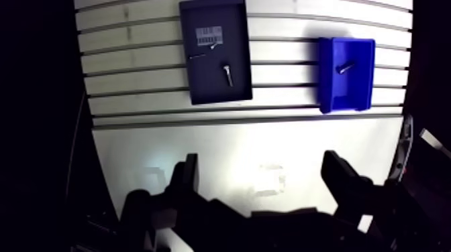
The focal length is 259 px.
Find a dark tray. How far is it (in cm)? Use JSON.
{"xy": [202, 83], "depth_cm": 52.8}
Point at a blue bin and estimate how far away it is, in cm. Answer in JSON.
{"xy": [327, 83], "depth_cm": 48.7}
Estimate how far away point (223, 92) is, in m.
0.54
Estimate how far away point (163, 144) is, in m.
0.58
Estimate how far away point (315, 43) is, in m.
0.50
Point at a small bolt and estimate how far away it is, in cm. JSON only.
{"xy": [227, 72], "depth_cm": 50.6}
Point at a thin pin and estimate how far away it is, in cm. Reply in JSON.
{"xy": [198, 55], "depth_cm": 50.1}
